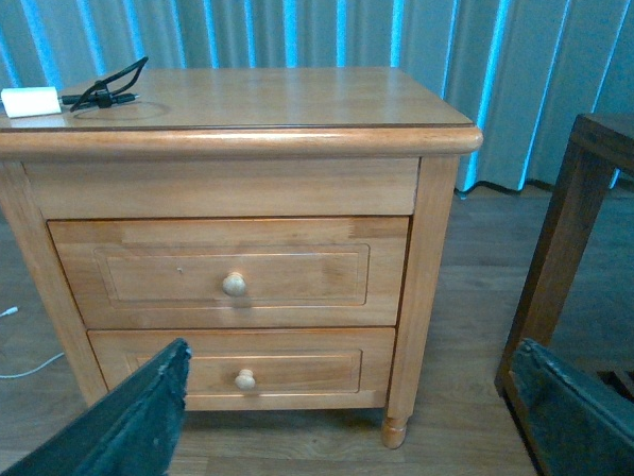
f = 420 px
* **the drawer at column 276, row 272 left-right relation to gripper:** Left.
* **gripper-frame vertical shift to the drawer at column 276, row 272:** 7.2 in down.
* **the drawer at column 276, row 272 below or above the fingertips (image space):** Above.
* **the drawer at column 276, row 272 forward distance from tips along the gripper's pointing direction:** 12.6 in.
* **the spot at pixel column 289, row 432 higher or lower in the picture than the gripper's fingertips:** Lower.
